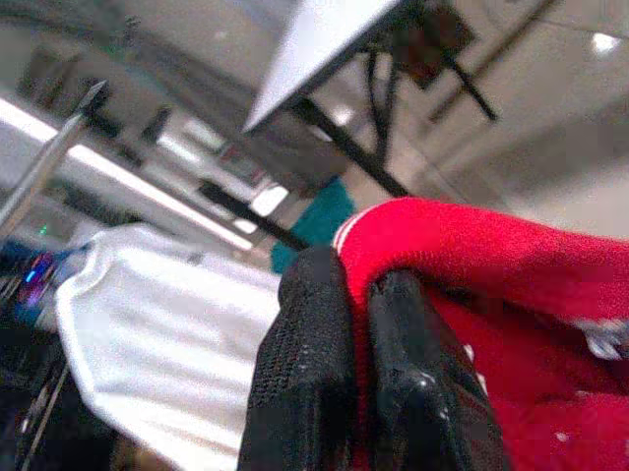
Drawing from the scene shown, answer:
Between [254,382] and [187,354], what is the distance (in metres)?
0.394

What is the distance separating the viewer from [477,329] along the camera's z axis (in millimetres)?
104

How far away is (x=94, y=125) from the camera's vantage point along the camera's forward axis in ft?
1.516

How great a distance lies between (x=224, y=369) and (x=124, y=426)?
0.402 ft

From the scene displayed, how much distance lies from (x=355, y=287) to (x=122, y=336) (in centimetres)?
38.4

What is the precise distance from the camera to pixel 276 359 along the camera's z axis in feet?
0.204

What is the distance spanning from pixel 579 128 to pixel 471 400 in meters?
1.114

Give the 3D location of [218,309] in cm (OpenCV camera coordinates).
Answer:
(-12.5, 9.6, 51.5)

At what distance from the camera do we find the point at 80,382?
33.3 cm

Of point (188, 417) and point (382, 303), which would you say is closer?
point (382, 303)

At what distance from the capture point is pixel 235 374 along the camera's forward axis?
0.436m

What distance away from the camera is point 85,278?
1.381ft

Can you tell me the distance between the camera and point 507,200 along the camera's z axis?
3.345 ft

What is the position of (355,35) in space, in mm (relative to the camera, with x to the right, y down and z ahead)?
(47, -226, 447)

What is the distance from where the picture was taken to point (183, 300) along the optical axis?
49.2 cm

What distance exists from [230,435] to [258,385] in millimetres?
341

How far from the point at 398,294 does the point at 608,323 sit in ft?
0.214

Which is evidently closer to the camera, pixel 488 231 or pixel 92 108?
pixel 488 231

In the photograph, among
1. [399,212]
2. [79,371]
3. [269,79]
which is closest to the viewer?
[399,212]

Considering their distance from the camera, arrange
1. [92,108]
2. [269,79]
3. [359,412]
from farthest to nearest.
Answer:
[269,79], [92,108], [359,412]

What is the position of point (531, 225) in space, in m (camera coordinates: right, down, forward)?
(0.051, -0.002, 0.093)

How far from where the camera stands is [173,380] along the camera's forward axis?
0.383 m

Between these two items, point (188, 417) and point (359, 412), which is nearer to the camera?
point (359, 412)
